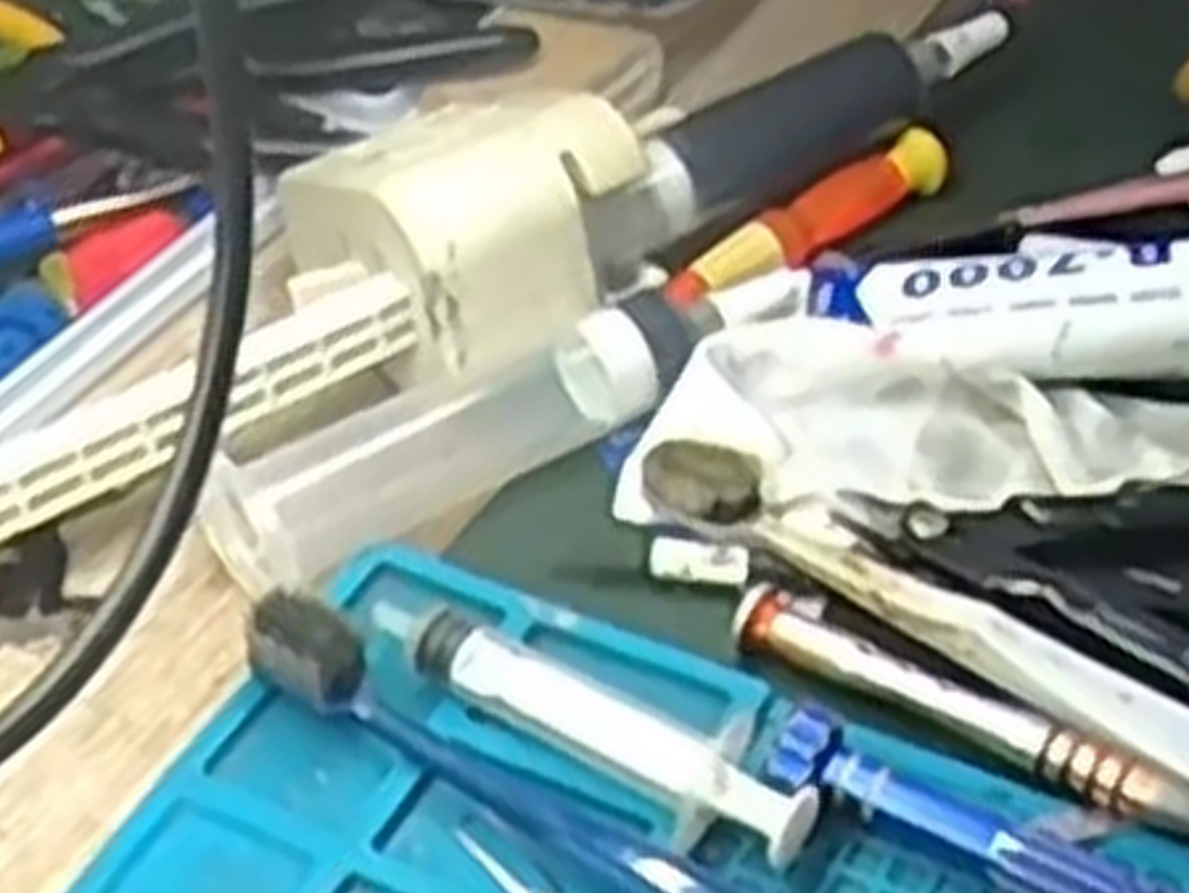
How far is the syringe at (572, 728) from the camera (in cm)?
37.6
